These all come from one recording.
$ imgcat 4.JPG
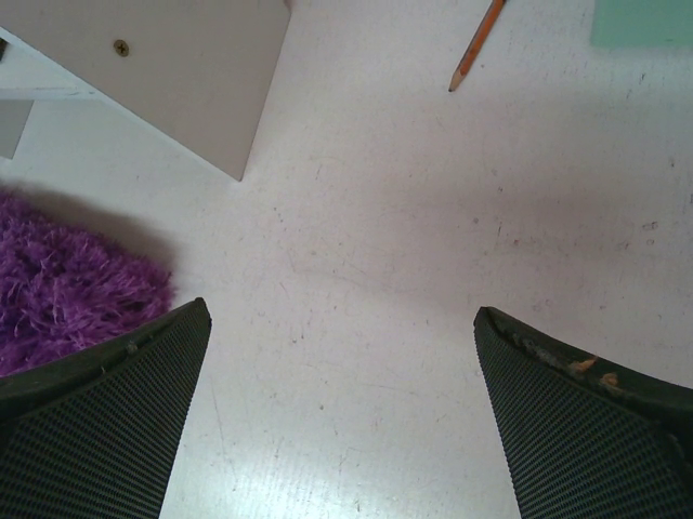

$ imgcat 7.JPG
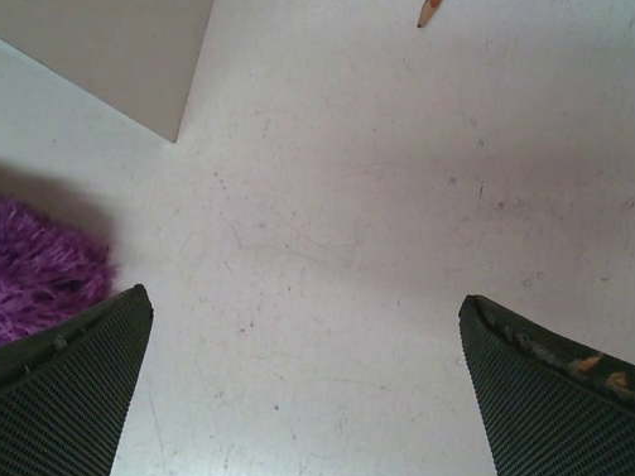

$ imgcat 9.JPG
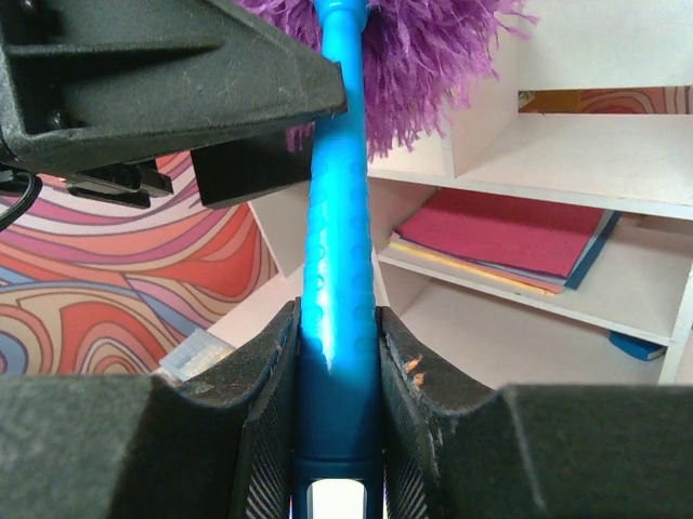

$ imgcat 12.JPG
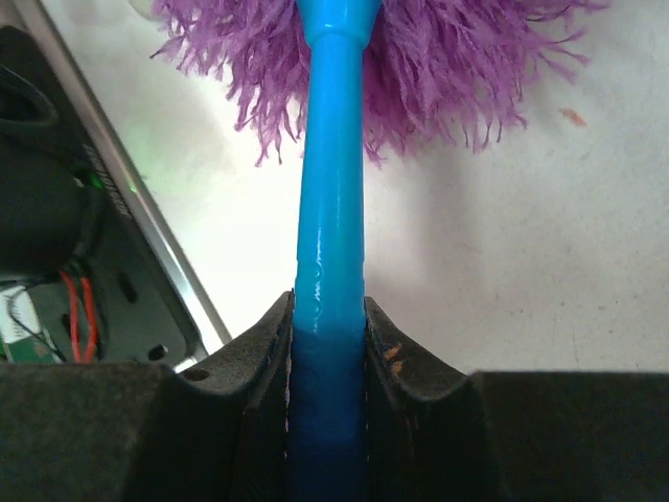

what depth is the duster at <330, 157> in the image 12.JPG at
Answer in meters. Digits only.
0.119

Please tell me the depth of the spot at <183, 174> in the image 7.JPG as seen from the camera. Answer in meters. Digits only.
0.309

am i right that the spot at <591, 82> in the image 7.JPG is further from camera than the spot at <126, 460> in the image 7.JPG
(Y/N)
N

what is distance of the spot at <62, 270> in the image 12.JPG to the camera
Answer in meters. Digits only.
0.202

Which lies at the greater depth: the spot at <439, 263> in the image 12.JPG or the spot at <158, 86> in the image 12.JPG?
spot at <158, 86> in the image 12.JPG

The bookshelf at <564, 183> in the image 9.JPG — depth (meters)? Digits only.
0.338

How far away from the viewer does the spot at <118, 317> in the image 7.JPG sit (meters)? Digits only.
0.125

